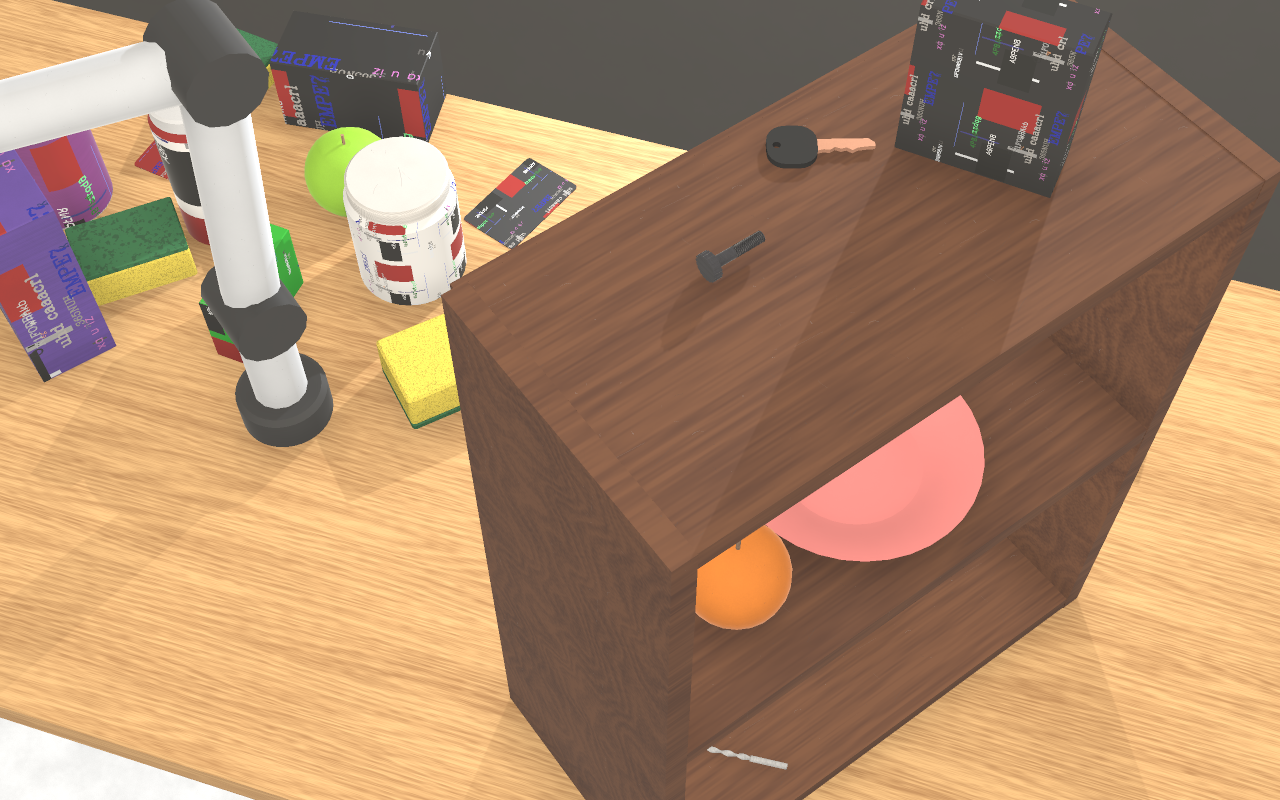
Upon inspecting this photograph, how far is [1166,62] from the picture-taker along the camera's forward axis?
1551 millimetres

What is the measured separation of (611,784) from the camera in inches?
38.87

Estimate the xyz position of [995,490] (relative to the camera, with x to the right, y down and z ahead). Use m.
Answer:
(0.204, 0.052, 0.943)

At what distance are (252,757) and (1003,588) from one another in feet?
1.738

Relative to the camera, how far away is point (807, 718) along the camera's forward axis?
110.1cm

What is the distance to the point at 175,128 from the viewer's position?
48.24 inches

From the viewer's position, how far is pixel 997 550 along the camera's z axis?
1171 mm

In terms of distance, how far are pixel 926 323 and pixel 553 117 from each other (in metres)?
1.211

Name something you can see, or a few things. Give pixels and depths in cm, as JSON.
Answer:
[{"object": "card", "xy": [520, 203], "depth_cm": 136.8}]

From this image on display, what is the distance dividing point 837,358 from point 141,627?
2.098ft

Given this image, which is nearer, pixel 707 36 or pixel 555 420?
pixel 555 420

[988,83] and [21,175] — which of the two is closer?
[988,83]

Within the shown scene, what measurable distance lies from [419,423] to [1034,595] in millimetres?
468

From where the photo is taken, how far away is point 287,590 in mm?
1171

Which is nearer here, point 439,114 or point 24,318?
point 24,318

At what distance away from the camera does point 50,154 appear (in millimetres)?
1280

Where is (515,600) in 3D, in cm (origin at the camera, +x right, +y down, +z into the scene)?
(-7.2, 11.6, 94.8)

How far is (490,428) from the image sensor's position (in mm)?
793
